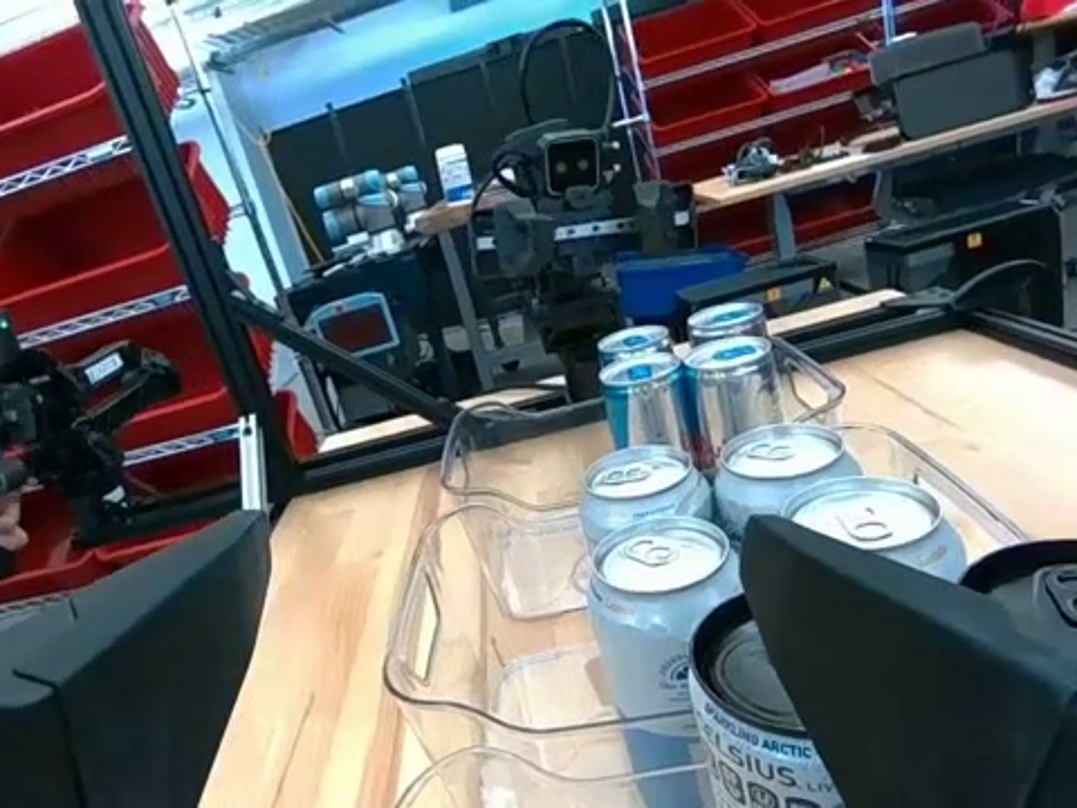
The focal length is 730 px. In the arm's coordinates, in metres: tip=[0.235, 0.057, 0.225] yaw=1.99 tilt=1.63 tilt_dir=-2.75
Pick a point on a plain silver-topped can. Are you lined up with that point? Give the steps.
Plain silver-topped can: pixel (871, 512)
Going straight down, the gripper lands: below the picture
Error right in the picture: about 0.127 m
Error up in the picture: about 0.158 m
Picture right, in the arm's axes = (cos(yaw), sin(yaw)) = (cos(1.99), sin(1.99)) = (-0.407, 0.913)
Picture up, in the arm's axes = (-sin(yaw), cos(yaw)) = (-0.913, -0.407)
Move = error right * picture right + error up * picture up = 0.127 * (-0.407, 0.913) + 0.158 * (-0.913, -0.407) = (-0.196, 0.052) m
Goal = tip + move = (0.235, 0.057) + (-0.196, 0.052) = (0.039, 0.109) m
Distance to move = sqrt((-0.196)^2 + 0.052^2) = 0.203 m
Lined up (within 0.02 m)? 0.203 >= 0.02, so no
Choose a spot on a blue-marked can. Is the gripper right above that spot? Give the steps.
Blue-marked can: pixel (642, 414)
Going straight down, the gripper lands: below the picture
Error right in the picture: about 0.084 m
Error up in the picture: about 0.340 m
Picture right, in the arm's axes = (cos(yaw), sin(yaw)) = (cos(1.99), sin(1.99)) = (-0.407, 0.913)
Picture up, in the arm's axes = (-sin(yaw), cos(yaw)) = (-0.913, -0.407)
Move = error right * picture right + error up * picture up = 0.084 * (-0.407, 0.913) + 0.340 * (-0.913, -0.407) = (-0.345, -0.062) m
Goal = tip + move = (0.235, 0.057) + (-0.345, -0.062) = (-0.110, -0.005) m
Distance to move = sqrt((-0.345)^2 + (-0.062)^2) = 0.351 m
Lined up (within 0.02 m)? 0.351 >= 0.02, so no
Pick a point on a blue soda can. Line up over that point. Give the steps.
Blue soda can: pixel (642, 340)
Going straight down, the gripper lands: below the picture
Error right in the picture: about 0.111 m
Error up in the picture: about 0.417 m
Picture right, in the arm's axes = (cos(yaw), sin(yaw)) = (cos(1.99), sin(1.99)) = (-0.407, 0.913)
Picture up, in the arm's axes = (-sin(yaw), cos(yaw)) = (-0.913, -0.407)
Move = error right * picture right + error up * picture up = 0.111 * (-0.407, 0.913) + 0.417 * (-0.913, -0.407) = (-0.426, -0.068) m
Goal = tip + move = (0.235, 0.057) + (-0.426, -0.068) = (-0.191, -0.011) m
Distance to move = sqrt((-0.426)^2 + (-0.068)^2) = 0.431 m
Lined up before moving (within 0.02 m)? 0.431 >= 0.02, so no
